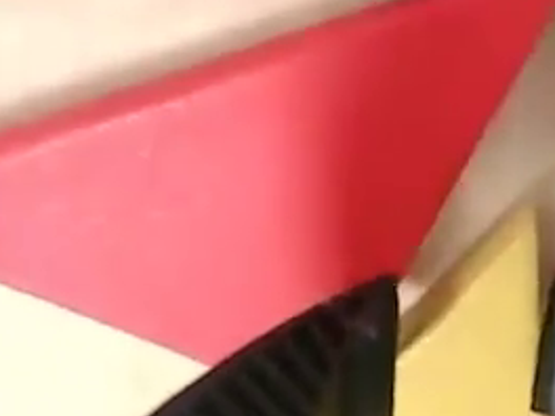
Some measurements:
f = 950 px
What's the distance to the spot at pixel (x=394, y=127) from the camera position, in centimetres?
~11.3 centimetres

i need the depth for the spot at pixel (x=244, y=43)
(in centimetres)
~11.7 centimetres

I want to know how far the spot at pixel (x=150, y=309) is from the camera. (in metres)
~0.132 metres

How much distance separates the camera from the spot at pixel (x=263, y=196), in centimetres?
~12.1 centimetres

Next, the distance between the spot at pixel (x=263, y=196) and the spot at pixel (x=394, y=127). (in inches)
~0.7 inches

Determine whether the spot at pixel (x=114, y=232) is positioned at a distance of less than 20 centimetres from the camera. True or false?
true

